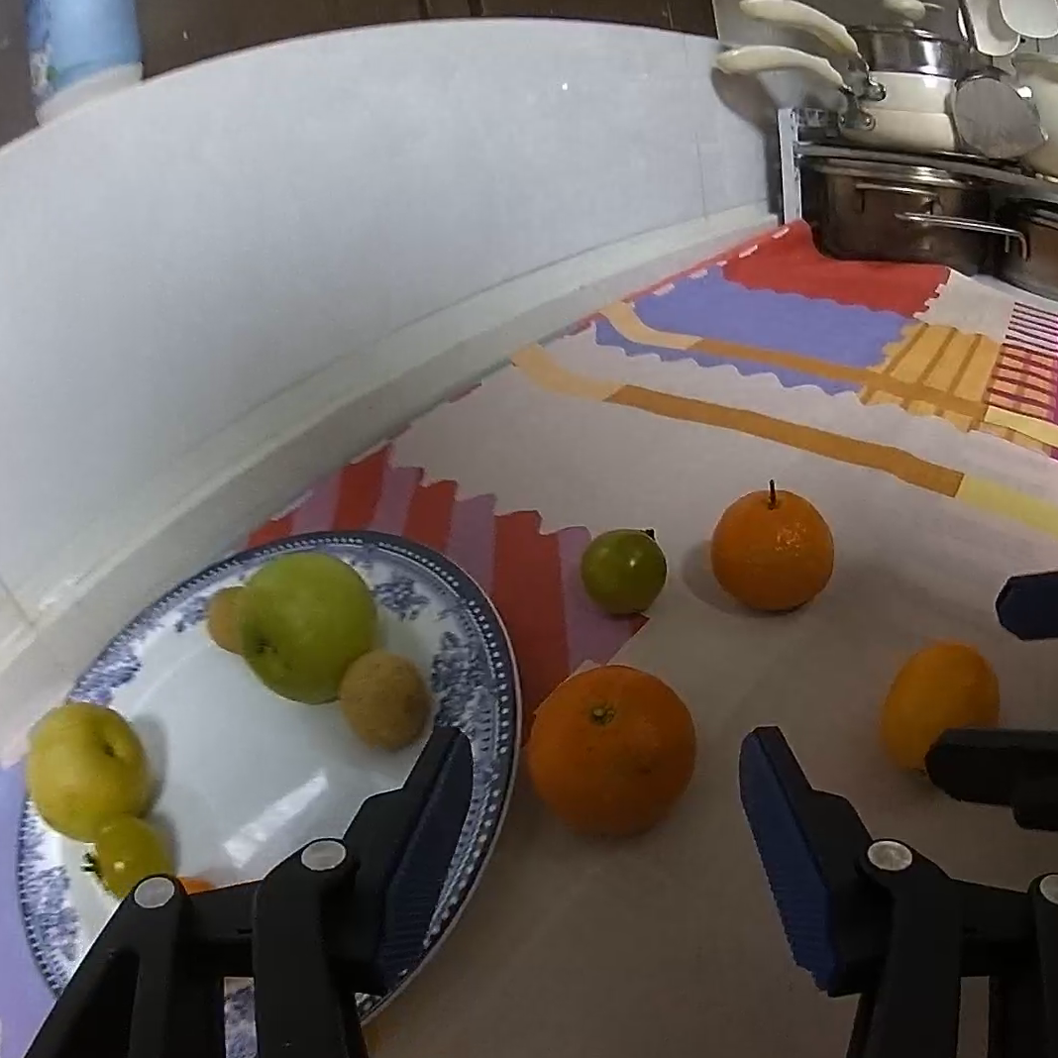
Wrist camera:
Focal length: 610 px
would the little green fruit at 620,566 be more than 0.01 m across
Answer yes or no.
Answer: yes
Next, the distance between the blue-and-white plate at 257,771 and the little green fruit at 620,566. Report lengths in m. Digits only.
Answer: 0.137
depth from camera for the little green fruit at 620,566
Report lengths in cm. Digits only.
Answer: 19.1
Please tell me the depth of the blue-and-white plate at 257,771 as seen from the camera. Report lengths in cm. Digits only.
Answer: 16.8
